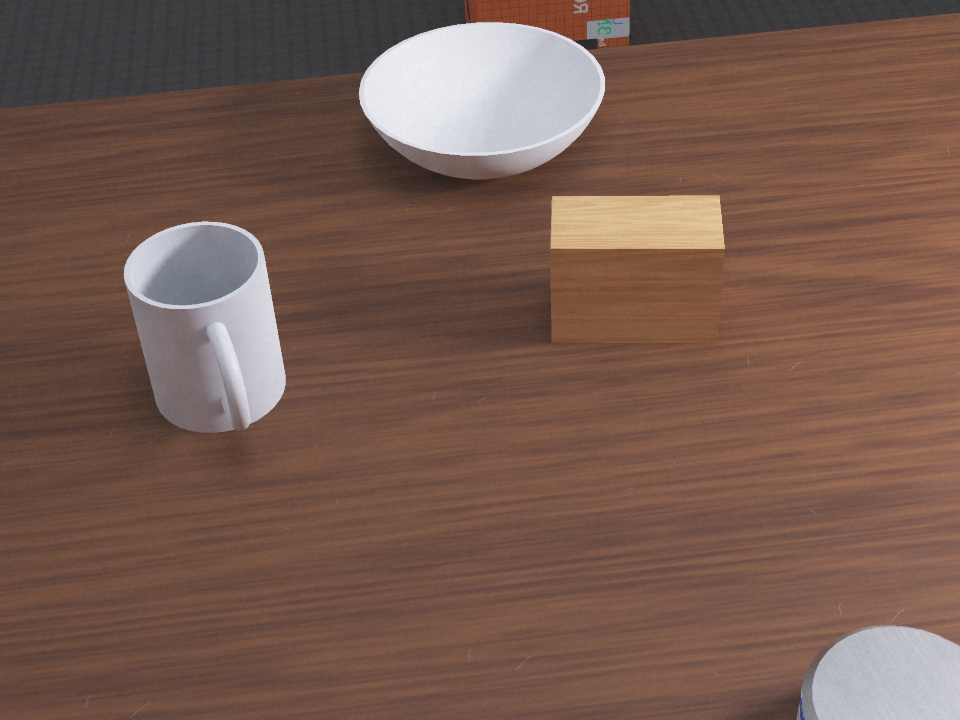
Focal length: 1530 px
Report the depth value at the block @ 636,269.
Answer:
32.5 inches
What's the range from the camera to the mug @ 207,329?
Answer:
30.5 inches
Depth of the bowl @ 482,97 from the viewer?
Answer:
41.1 inches
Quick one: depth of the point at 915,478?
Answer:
30.6 inches
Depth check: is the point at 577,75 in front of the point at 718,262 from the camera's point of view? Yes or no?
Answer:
no
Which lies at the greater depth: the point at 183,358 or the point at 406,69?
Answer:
the point at 406,69
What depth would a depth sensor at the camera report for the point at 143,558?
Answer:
29.9 inches
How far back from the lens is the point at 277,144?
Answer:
40.4 inches
